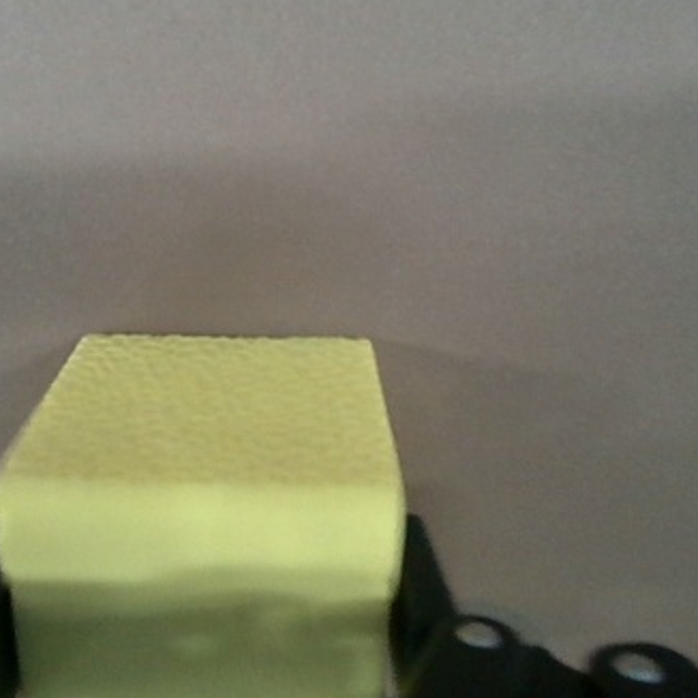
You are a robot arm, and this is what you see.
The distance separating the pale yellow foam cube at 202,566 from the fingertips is 0.044 m.
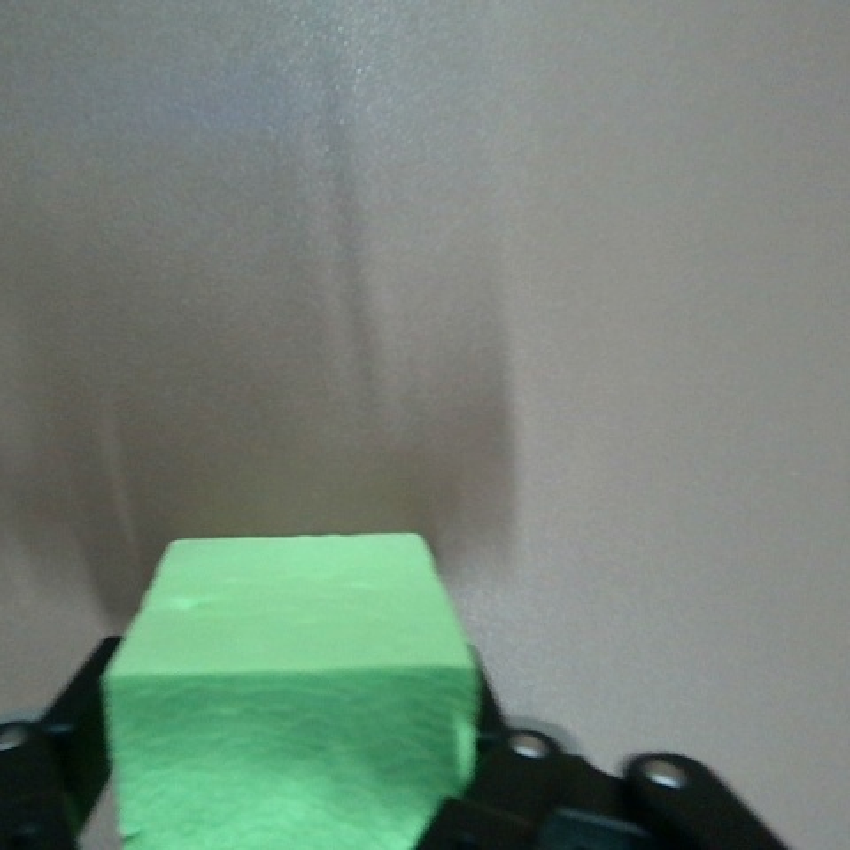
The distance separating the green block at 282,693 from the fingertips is 0.063 m.
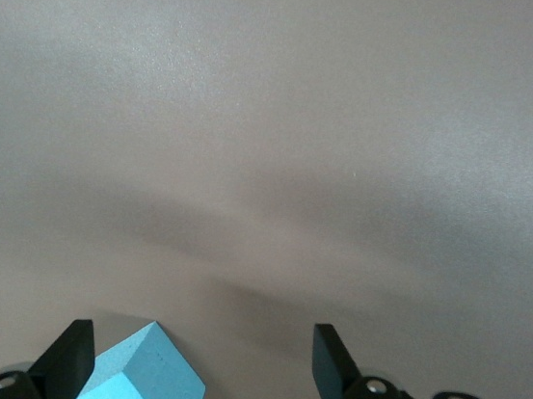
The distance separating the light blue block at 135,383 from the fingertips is 0.073 m.
